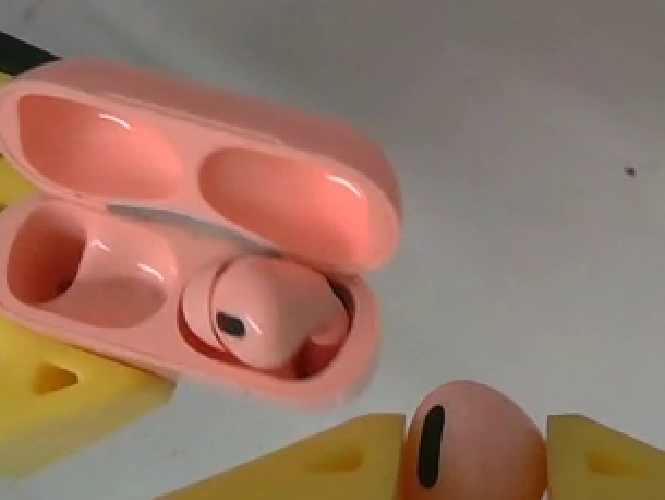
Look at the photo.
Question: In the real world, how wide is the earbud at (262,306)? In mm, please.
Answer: roughly 19 millimetres

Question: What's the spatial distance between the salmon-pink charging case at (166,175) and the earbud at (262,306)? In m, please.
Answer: roughly 0.025 metres

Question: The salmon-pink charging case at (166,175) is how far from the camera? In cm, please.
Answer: roughly 12.0 centimetres

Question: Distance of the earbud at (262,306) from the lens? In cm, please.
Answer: roughly 11.2 centimetres

